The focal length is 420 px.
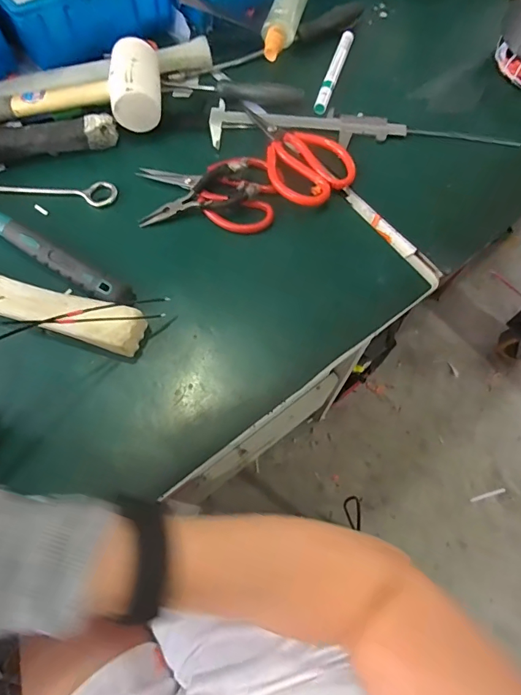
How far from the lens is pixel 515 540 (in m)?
0.99

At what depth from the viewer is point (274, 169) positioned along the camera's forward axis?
1.505 feet

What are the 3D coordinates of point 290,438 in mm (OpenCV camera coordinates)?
(76, 233, 1074)

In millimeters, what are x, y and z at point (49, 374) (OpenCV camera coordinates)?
(-195, 25, 387)

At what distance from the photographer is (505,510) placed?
1025 mm

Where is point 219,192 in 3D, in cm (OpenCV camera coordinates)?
(-4.5, -17.0, 45.9)

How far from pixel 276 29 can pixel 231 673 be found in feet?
2.32

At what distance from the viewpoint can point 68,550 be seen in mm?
184

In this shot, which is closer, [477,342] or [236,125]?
[236,125]

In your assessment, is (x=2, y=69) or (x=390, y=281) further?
(x=2, y=69)

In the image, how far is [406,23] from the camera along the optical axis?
0.57 m

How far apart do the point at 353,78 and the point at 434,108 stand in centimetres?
10.8

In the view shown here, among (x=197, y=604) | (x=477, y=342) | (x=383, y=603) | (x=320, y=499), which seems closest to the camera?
(x=197, y=604)

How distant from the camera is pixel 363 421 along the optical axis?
1101 mm

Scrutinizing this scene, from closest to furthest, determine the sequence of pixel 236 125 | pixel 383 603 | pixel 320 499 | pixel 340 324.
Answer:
1. pixel 383 603
2. pixel 340 324
3. pixel 236 125
4. pixel 320 499

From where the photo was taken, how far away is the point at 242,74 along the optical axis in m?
0.54

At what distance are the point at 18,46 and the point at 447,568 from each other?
4.029ft

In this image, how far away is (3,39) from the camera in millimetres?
499

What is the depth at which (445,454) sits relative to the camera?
3.477 feet

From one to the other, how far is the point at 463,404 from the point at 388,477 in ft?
0.95

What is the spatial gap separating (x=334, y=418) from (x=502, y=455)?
1.416ft

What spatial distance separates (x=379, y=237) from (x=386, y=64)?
271 mm

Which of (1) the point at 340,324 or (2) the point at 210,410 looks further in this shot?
(1) the point at 340,324
